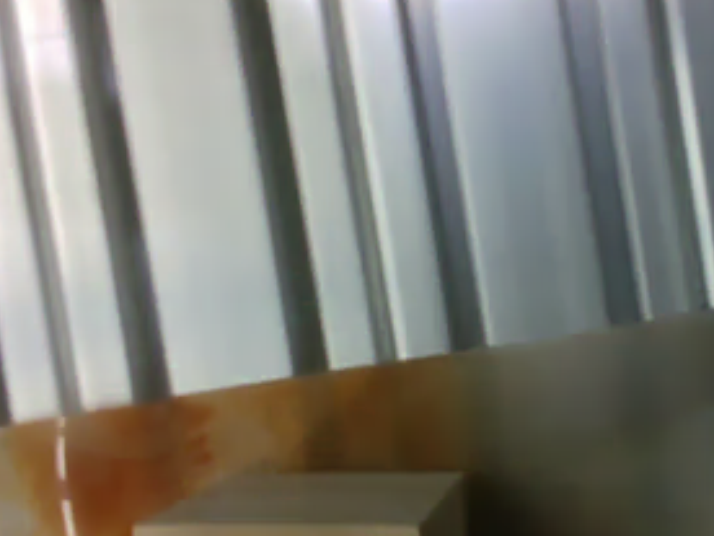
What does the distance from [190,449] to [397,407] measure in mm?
52

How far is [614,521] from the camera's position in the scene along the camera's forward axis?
11.16 inches

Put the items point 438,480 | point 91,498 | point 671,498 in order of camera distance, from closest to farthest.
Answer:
point 438,480 < point 671,498 < point 91,498

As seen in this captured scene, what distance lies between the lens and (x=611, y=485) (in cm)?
28.3

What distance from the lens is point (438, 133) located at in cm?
29.1

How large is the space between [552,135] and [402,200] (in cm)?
4.1

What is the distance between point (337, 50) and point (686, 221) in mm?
96

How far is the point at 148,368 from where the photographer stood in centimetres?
30.2

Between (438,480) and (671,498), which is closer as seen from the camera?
(438,480)

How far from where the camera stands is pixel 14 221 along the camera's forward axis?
30.7 centimetres

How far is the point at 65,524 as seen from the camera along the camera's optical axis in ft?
0.994

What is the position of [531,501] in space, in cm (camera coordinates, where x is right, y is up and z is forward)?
(4.3, -5.8, 28.6)

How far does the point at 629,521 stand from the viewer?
283 mm

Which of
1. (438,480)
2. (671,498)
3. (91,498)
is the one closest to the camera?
(438,480)

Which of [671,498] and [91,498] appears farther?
[91,498]

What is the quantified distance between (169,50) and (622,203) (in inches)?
4.66

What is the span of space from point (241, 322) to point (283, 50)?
6.8cm

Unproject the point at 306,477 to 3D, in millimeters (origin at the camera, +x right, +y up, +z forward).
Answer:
(-12, -49, 279)

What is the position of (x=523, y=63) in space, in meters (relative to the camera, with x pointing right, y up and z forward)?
(0.041, 0.051, 0.288)

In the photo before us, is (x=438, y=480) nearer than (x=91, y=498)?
Yes

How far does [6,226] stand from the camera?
30.7 centimetres

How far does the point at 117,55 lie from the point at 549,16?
10.8 cm

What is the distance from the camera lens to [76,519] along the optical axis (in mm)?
302
